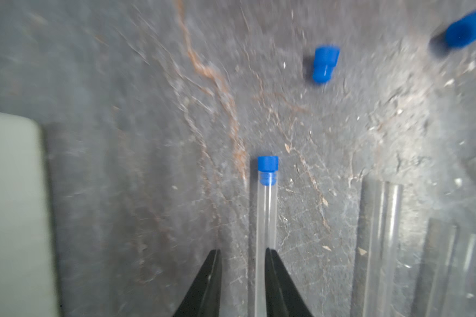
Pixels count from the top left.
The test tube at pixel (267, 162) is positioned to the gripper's right.
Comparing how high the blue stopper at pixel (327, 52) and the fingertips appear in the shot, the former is higher.
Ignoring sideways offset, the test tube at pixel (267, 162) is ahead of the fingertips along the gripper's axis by 5.9 cm.
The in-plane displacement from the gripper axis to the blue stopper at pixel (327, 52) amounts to 5.8 cm to the right and 9.2 cm up.
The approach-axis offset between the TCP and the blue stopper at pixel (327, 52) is 8.0 cm.
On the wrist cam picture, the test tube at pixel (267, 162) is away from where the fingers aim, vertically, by 2.3 cm up.
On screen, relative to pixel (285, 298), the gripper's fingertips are higher.
